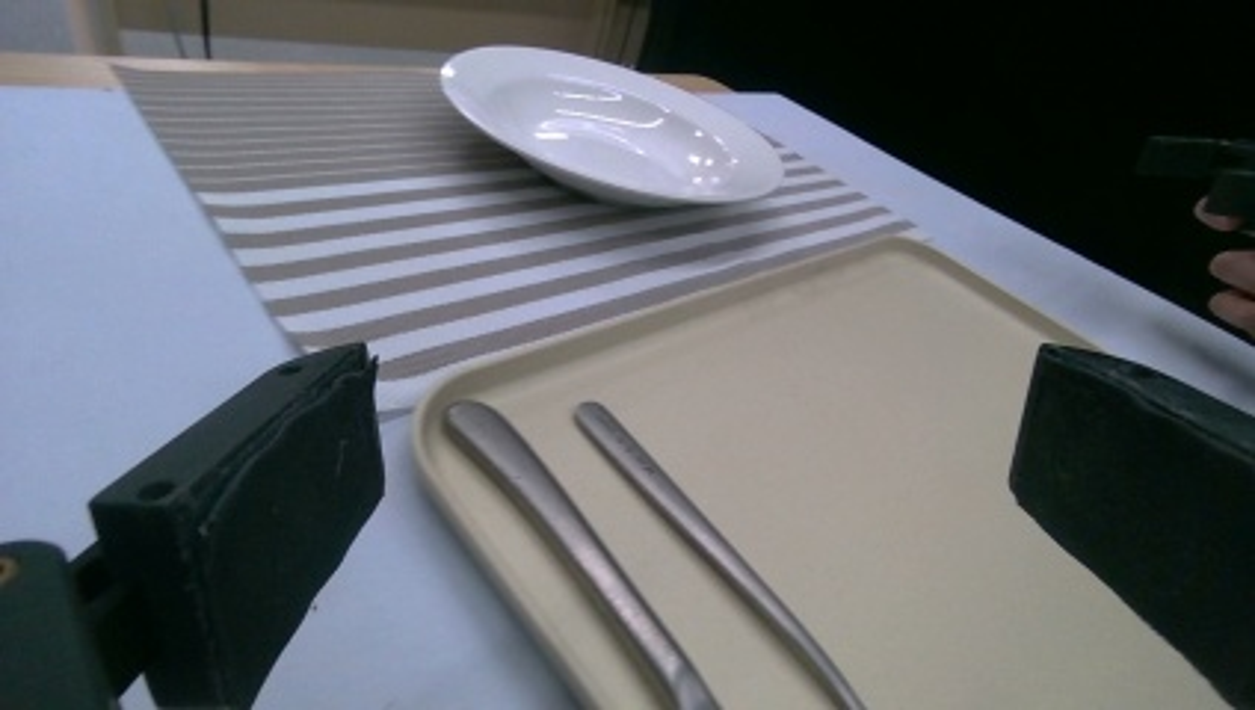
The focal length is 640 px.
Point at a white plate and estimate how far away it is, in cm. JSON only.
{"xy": [608, 128], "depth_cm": 44.8}
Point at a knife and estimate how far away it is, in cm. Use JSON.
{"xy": [602, 430], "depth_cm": 22.4}
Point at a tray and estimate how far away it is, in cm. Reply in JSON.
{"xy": [818, 389], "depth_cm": 28.4}
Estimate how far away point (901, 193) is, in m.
0.55
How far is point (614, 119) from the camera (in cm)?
45.5
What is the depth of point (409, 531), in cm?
17.9
